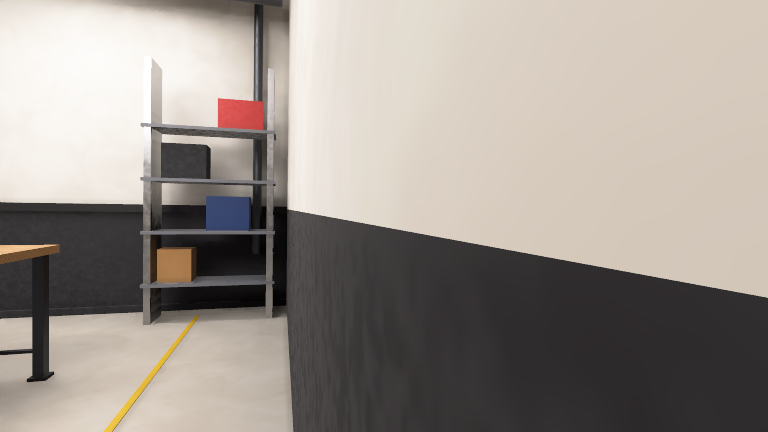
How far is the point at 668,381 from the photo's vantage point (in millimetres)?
73

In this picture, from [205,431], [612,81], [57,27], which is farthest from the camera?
[57,27]

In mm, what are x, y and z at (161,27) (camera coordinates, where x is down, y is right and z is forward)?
(-2016, -2380, 4241)

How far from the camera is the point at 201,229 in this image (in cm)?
408.2

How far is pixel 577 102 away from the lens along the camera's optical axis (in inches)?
3.78

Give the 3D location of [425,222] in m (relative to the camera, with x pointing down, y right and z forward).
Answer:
(0.003, 0.021, 0.196)

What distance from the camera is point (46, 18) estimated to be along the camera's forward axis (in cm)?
398.0

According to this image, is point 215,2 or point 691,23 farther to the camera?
point 215,2

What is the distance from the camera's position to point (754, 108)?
0.197ft

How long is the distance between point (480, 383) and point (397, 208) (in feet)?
0.407

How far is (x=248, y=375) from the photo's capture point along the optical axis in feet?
8.619

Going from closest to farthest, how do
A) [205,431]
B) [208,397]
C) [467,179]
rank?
1. [467,179]
2. [205,431]
3. [208,397]

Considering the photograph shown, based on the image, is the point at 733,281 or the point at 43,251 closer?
the point at 733,281

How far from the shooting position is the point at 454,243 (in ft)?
0.536

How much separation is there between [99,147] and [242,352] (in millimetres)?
2783

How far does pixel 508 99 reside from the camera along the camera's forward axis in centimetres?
12.5

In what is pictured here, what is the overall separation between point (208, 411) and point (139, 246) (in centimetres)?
272.1

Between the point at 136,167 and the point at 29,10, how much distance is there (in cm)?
179.3

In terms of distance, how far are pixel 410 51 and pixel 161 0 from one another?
5169 mm

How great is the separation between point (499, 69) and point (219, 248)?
184.14 inches

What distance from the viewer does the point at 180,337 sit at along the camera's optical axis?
334.7cm

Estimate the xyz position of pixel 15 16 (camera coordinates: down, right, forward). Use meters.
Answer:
(-1.970, -3.639, 3.915)

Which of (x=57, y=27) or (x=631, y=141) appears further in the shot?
(x=57, y=27)
